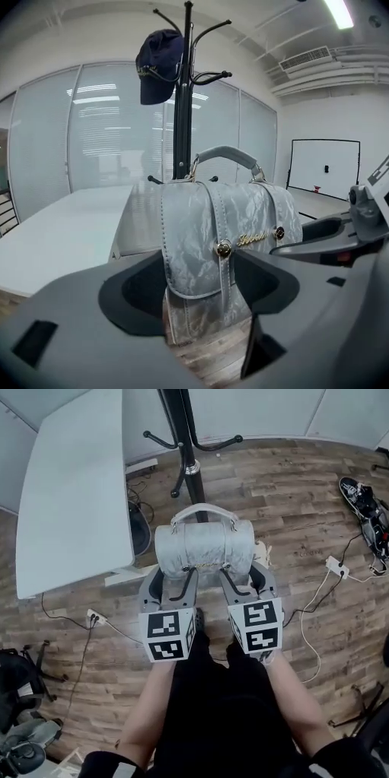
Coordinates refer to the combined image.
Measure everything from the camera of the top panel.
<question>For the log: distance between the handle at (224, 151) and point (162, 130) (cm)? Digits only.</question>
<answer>119.4</answer>
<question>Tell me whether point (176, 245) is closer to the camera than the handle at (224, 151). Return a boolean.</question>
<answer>true</answer>
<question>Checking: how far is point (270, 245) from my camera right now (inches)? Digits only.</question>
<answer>3.9</answer>
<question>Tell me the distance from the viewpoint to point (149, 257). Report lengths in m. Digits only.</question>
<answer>0.068</answer>
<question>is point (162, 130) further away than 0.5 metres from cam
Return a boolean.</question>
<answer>true</answer>
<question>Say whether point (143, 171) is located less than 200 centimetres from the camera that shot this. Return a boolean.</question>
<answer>true</answer>
